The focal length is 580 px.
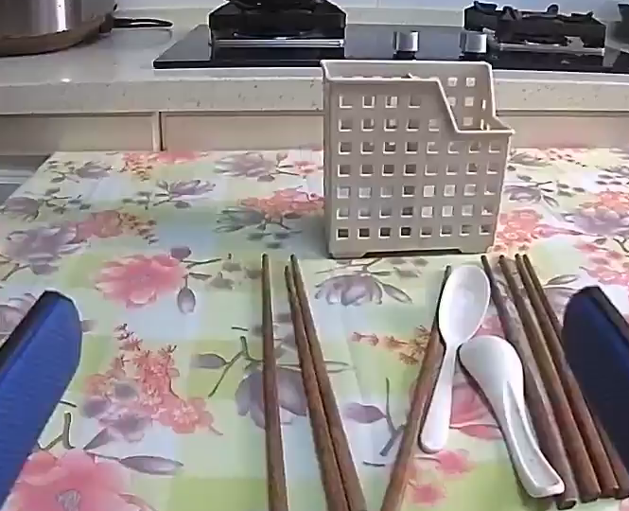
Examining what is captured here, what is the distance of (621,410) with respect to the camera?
8.8 centimetres

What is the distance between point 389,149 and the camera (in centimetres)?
43.6

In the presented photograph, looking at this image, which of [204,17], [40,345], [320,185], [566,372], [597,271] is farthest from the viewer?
[204,17]

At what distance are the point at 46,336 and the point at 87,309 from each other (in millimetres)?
320

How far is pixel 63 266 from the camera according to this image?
17.90 inches

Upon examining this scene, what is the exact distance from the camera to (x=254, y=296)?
0.429m

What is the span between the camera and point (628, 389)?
3.41 inches

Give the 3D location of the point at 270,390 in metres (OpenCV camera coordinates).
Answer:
(-0.025, 0.079, 0.335)

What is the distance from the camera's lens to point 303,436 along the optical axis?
1.007ft

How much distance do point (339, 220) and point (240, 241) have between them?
9.5cm

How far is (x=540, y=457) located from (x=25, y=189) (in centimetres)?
56.4

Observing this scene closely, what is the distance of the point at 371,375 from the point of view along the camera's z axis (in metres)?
0.352

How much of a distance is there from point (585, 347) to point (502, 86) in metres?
0.644

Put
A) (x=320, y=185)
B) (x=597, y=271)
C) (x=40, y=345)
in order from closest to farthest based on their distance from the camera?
(x=40, y=345)
(x=597, y=271)
(x=320, y=185)

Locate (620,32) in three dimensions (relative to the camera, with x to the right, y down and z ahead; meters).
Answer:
(0.728, -0.494, 1.170)

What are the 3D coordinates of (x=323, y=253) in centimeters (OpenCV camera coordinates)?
(0.7, -0.2, 48.6)

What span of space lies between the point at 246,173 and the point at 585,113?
457 millimetres

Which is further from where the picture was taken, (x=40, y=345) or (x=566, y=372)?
(x=566, y=372)

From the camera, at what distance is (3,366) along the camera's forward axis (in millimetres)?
87

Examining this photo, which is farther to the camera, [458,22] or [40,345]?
[458,22]

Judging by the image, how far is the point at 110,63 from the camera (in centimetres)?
76.6

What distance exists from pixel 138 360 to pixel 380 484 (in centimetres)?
16.9
